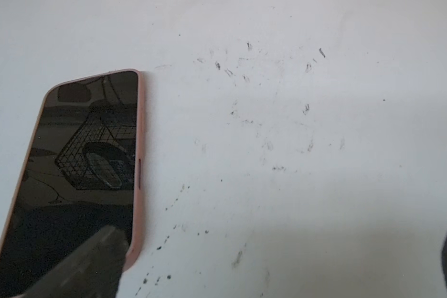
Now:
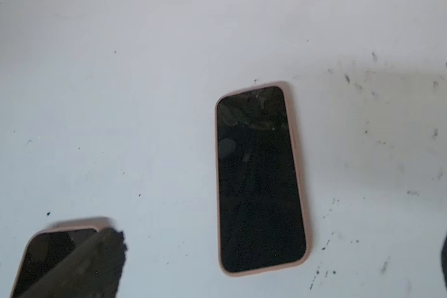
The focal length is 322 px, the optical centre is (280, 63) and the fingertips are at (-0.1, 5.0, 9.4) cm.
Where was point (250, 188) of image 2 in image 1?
[67, 183]
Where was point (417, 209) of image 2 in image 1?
[283, 186]
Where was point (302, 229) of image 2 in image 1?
[129, 226]
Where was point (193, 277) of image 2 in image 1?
out of view
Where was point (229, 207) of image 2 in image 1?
[25, 214]
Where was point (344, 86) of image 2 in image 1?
[213, 72]
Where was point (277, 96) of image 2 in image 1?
[130, 81]
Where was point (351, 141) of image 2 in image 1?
[214, 122]
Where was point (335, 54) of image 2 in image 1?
[207, 46]
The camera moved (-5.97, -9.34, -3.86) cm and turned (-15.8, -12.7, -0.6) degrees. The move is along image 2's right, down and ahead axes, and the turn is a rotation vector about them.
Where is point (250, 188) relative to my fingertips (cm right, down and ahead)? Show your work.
Same point in image 1: (67, 183)
Lens distortion: small
Without the rotation = (67, 183) rotated by (15.8, 12.7, 0.6) degrees = (166, 80)
Parallax in y = 80 − 188 = -108 px
Pixels from centre = 80 − 63 = 17 px
Depth = (focal length × move down − pixels from centre × move ahead) ÷ parallax = (322 × (-9.34) − 17 × (-3.86)) ÷ (-108) = (-3007.48 − (-65.62)) ÷ (-108) = -2941.86 ÷ (-108) = 27.2 cm
Right of the camera ≈ -2.5 cm
Down from the camera ≈ 9.9 cm
From the fingertips = (right, down, depth) − fingertips = (-2.5, 9.9, 27.2) − (-0.1, 5.0, 9.4) = (-2.4, 4.9, 17.8) cm
Would closing now pinch that exact spot? no
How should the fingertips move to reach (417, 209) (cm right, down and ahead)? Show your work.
Same point in image 1: (283, 186)
Lens distortion: small
Without the rotation = (283, 186) rotated by (15.8, 12.7, 0.6) degrees = (353, 94)
Parallax in y = 94 − 209 = -115 px
Pixels from centre = 94 − 63 = 31 px
Depth = (focal length × move down − pixels from centre × move ahead) ÷ parallax = (322 × (-9.34) − 31 × (-3.86)) ÷ (-115) = (-3007.48 − (-119.66)) ÷ (-115) = -2887.82 ÷ (-115) = 25.1 cm
Right of the camera ≈ 10.6 cm
Down from the camera ≈ 10.7 cm
From the fingertips = (right, down, depth) − fingertips = (10.6, 10.7, 25.1) − (-0.1, 5.0, 9.4) = (10.7, 5.7, 15.7) cm
Would closing now pinch that exact spot? no
